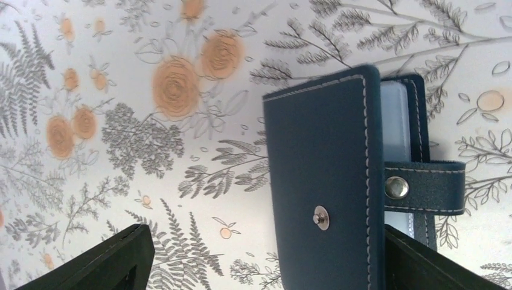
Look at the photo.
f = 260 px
Q: Which answer, right or left, is the true side of the gripper where the round metal snap stud at (397,185) sits in the camera view?
A) right
B) left
A: A)
Q: Would you agree or disagree with calling it a mistake to say the round metal snap stud at (397,185) is left of the gripper from the camera's view?
A) agree
B) disagree
A: A)
Q: Placing a thin print of this photo face down on a lightbox and looking down through the paper, which side would the card holder at (336,184) appear on: right or left?
A) left
B) right
A: A)
